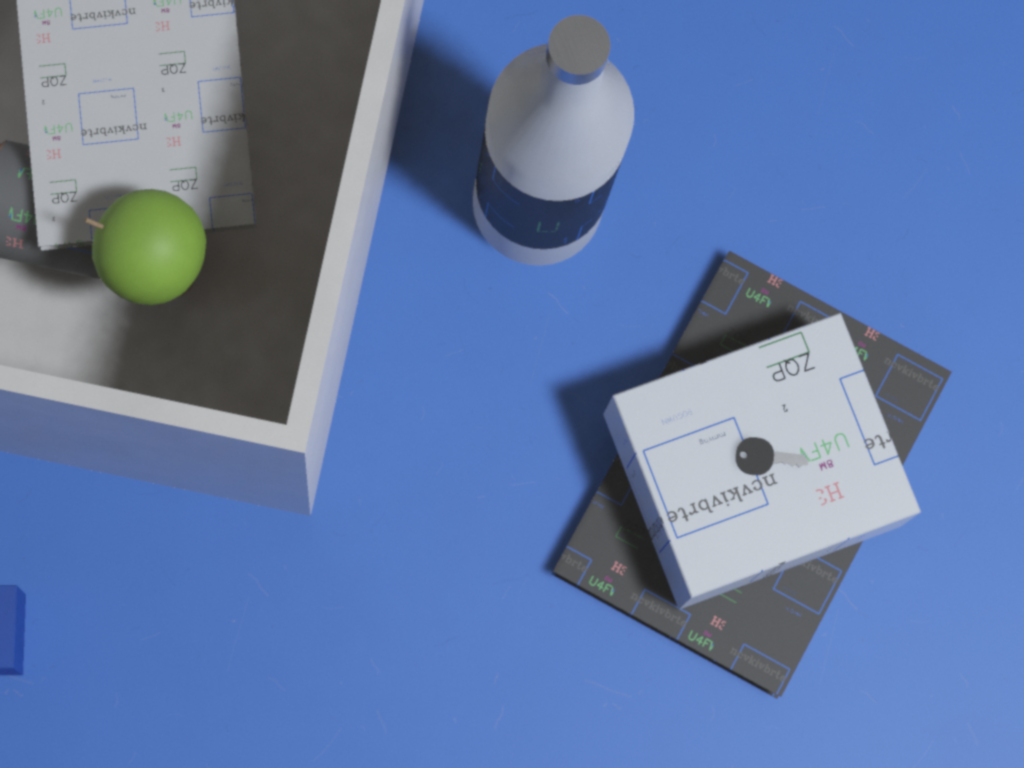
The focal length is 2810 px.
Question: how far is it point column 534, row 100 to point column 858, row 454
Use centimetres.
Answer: 29 cm

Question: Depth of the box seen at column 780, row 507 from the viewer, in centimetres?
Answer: 154 cm

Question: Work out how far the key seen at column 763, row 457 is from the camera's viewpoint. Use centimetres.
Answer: 154 cm

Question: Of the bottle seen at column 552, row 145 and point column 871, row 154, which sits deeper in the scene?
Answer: Point column 871, row 154

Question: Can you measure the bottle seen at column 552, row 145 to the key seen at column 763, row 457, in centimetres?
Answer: 23 cm

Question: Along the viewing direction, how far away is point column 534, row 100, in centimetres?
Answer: 142 cm

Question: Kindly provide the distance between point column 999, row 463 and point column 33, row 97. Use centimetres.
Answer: 59 cm

